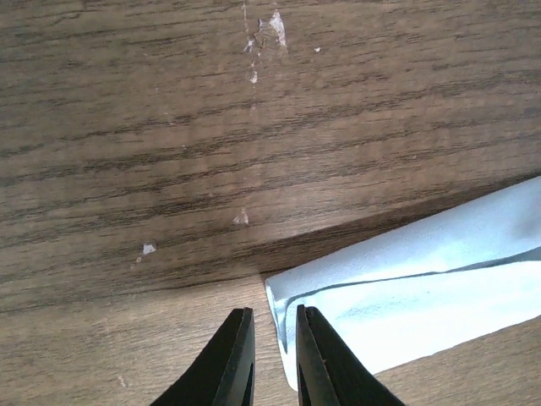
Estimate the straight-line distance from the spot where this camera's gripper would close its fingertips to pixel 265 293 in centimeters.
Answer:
3.0

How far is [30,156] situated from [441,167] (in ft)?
0.469

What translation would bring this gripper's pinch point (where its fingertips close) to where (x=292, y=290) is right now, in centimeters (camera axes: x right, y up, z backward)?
(0.6, 0.4, -2.6)

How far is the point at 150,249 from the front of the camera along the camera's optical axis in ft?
0.374

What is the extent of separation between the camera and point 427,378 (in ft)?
0.487

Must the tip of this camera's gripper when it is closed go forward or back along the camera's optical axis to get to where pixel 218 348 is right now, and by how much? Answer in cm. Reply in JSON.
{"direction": "back", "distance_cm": 2.8}

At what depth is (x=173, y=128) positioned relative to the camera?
4.23 inches

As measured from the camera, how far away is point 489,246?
133mm

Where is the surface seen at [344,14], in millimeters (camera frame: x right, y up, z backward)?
(24, 64, -110)

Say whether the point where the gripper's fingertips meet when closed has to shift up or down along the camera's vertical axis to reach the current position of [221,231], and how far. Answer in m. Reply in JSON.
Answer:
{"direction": "up", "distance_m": 0.026}

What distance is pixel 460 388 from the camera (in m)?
0.153

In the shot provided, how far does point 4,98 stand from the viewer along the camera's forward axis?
9.7cm

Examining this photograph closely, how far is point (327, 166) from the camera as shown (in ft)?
0.391

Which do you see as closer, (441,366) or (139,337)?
(139,337)

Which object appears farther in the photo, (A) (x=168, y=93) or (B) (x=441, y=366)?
(B) (x=441, y=366)

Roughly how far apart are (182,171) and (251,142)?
0.025m

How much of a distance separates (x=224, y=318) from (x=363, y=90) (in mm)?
97

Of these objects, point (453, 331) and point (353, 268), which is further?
point (453, 331)

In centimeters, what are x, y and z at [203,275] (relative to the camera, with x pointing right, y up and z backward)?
(-2.5, -2.5, -11.9)

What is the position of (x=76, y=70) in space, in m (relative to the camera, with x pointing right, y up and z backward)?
(-0.060, 0.041, -0.099)

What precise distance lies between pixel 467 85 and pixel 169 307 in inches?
5.40

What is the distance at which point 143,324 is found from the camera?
0.390ft

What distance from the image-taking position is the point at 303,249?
0.124m

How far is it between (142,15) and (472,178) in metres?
0.132

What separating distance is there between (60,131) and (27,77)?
0.67 inches
